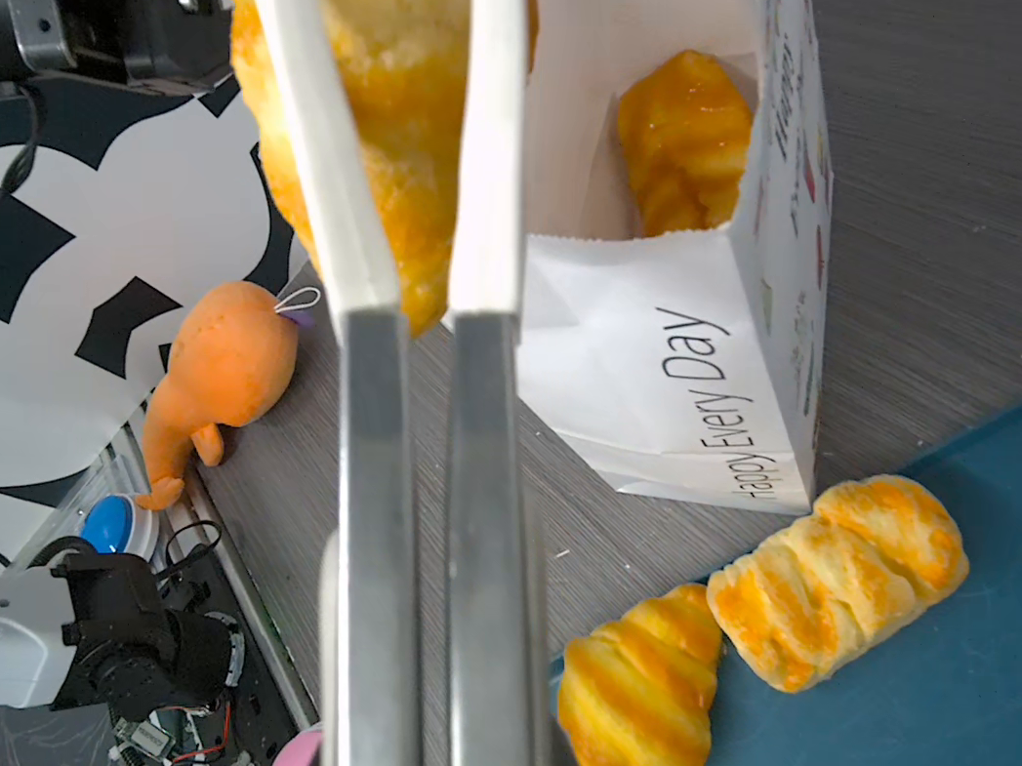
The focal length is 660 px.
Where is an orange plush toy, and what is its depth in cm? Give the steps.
Pixel: (234, 347)
Edge pixels: (157, 510), (266, 291)
Span in pixels = √((266 - 157)² + (510 - 291)²) = 245 px
Real span ≈ 22.3 cm
Distance from the camera = focal length · real span / span in pixels = 660 · 22.3 / 245 = 60.1 cm
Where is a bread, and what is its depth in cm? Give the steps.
Pixel: (846, 575)
Edge pixels: (736, 648), (941, 506)
Span in pixels = √((941 - 736)² + (648 - 506)²) = 249 px
Real span ≈ 10.7 cm
Distance from the camera = focal length · real span / span in pixels = 660 · 10.7 / 249 = 28.4 cm
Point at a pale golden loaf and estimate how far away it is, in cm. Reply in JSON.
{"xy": [637, 689], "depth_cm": 32.1}
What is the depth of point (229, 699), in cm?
49.5
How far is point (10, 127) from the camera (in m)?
0.538
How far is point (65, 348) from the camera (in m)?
0.654
